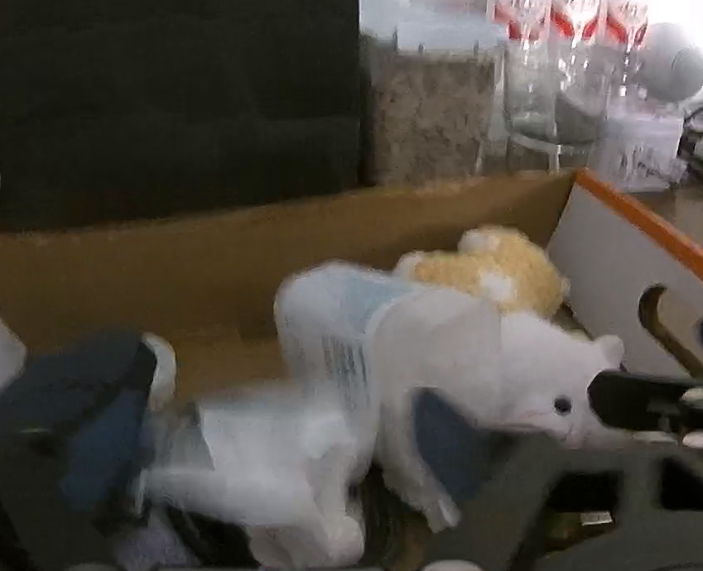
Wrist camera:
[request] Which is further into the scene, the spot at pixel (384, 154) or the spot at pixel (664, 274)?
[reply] The spot at pixel (384, 154)
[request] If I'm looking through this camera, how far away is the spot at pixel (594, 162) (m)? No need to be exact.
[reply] 0.47 m
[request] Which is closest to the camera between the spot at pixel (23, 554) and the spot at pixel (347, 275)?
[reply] The spot at pixel (23, 554)
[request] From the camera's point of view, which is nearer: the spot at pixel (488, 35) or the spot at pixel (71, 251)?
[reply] The spot at pixel (71, 251)
